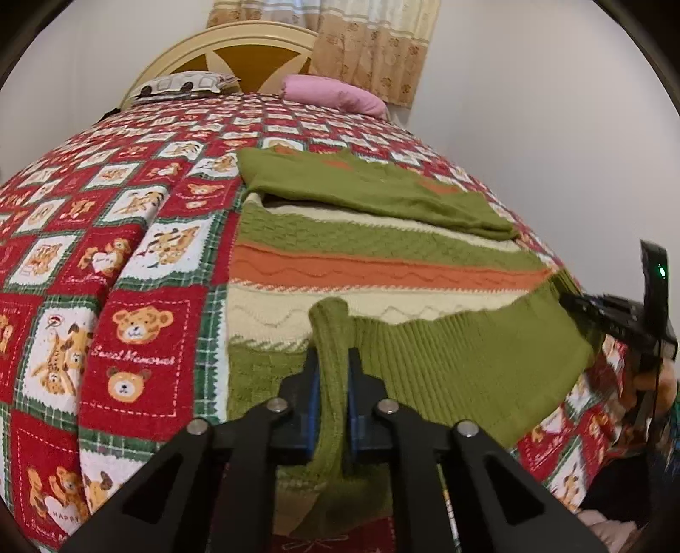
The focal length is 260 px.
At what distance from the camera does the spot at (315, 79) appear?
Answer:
108.9 cm.
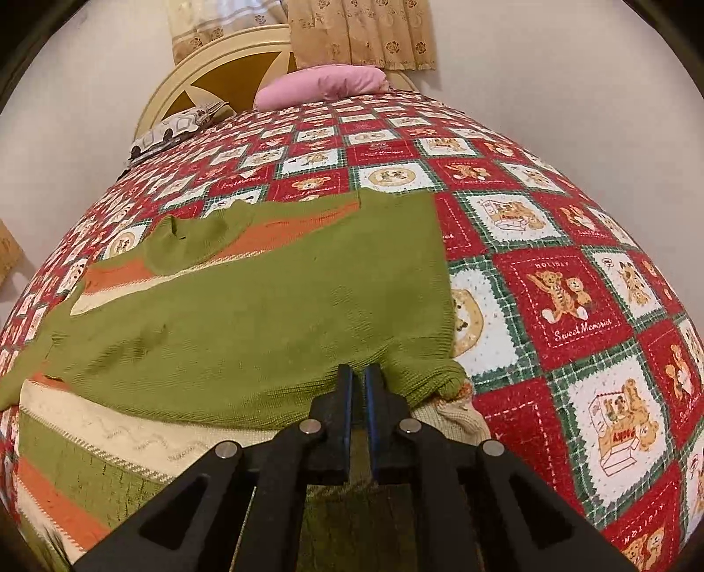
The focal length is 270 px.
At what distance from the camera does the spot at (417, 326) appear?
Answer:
13.4 cm.
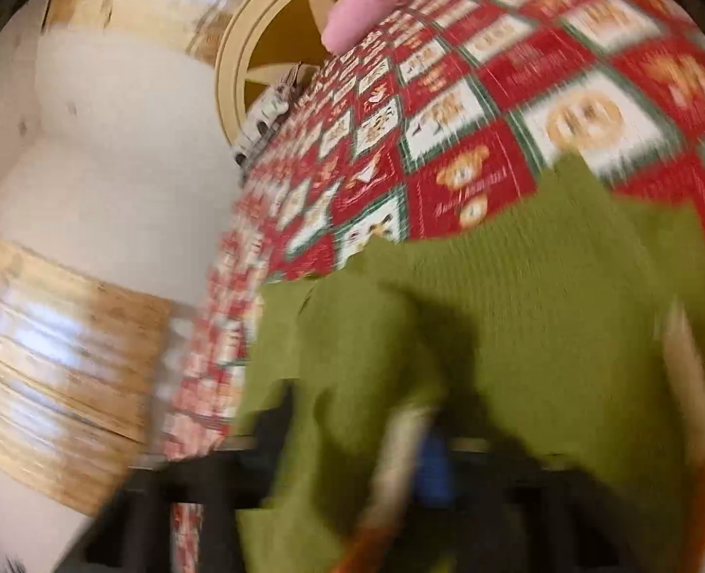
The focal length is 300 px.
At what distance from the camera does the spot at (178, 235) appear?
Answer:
180.4 cm.
